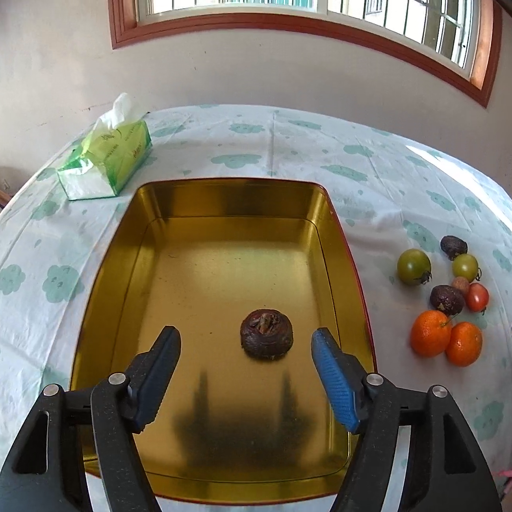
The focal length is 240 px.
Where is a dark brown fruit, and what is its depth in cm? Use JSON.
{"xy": [266, 334], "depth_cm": 15.4}
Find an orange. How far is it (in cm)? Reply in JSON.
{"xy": [431, 331], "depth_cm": 14.4}
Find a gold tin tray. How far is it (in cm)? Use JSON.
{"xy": [199, 253], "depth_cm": 21.8}
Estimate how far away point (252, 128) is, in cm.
38.4
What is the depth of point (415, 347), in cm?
15.7
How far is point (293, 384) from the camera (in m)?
0.15
